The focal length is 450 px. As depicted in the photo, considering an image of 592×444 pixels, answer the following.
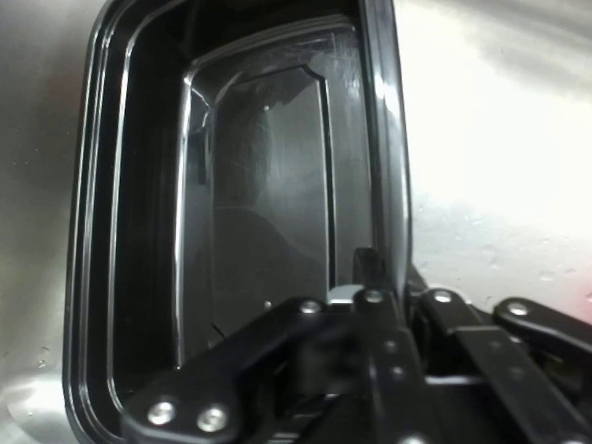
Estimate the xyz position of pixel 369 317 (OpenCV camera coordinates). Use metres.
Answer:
(0.019, 0.024, 0.114)

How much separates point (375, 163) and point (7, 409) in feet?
1.091

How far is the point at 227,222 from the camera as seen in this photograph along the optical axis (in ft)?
0.793

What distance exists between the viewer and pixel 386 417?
7.4cm

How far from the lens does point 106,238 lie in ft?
0.695

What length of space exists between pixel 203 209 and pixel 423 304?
0.150m

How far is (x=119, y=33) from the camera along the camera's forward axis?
22.5 centimetres

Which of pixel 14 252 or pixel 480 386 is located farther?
pixel 14 252

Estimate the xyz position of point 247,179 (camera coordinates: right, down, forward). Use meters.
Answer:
(-0.025, -0.023, 0.240)

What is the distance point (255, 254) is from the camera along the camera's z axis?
23.3 centimetres

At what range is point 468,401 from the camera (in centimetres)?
8.9

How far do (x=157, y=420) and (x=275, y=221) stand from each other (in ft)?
0.506

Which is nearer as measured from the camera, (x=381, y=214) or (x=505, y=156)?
(x=381, y=214)

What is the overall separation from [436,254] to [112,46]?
0.714 feet

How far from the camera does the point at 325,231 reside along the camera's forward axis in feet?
0.718

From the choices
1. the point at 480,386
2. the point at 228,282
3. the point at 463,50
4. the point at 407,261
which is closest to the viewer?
the point at 480,386

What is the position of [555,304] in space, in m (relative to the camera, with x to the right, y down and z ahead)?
(0.160, 0.051, 0.277)

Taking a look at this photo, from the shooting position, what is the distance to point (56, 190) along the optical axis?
0.994 feet

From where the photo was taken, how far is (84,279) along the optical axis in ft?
0.661

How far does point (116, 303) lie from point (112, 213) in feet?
0.138

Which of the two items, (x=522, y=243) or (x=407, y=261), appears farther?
(x=522, y=243)

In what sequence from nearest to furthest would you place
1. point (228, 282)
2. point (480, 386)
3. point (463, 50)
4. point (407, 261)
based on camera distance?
point (480, 386) < point (407, 261) < point (228, 282) < point (463, 50)

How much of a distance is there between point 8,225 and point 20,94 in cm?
8.2
